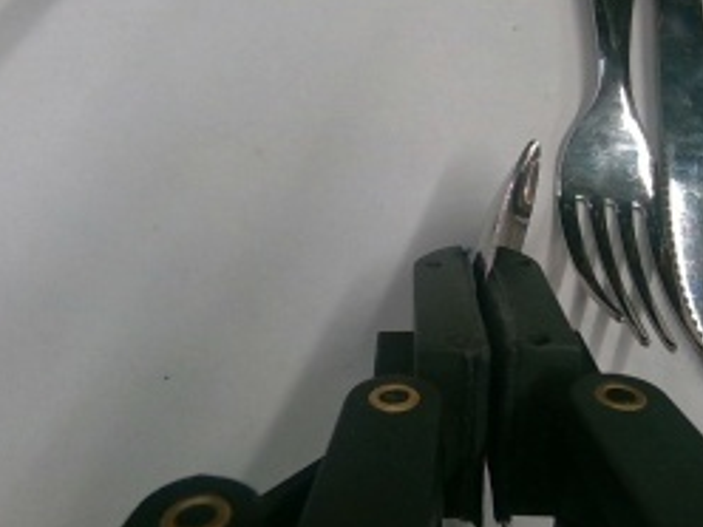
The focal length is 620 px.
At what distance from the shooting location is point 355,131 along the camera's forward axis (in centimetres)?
14.2

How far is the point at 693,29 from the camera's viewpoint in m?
0.147

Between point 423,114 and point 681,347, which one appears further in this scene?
point 423,114

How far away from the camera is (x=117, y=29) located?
15.2 cm

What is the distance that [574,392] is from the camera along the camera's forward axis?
0.228ft

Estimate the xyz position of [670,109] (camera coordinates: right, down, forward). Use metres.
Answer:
(0.076, -0.037, 0.139)

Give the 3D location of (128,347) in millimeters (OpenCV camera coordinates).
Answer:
(-42, 16, 123)

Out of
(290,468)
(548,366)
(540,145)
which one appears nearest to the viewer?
(548,366)

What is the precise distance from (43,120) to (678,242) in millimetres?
141

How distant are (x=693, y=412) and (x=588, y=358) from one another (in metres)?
0.057

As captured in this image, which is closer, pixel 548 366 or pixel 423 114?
pixel 548 366

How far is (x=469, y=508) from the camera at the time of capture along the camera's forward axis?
7.9 centimetres

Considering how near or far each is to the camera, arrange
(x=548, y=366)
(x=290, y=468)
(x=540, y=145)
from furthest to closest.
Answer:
(x=540, y=145) → (x=290, y=468) → (x=548, y=366)

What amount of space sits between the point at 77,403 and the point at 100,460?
0.038 feet

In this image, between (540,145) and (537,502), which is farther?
(540,145)

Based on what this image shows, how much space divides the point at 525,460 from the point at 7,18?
0.153 metres

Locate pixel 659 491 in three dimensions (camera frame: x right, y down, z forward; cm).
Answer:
(2.8, 2.1, 5.4)

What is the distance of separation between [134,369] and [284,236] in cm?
3.9

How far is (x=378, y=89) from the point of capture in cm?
14.6

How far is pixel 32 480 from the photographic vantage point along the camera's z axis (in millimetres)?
113

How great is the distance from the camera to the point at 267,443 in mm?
116

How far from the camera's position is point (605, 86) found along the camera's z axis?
142 millimetres
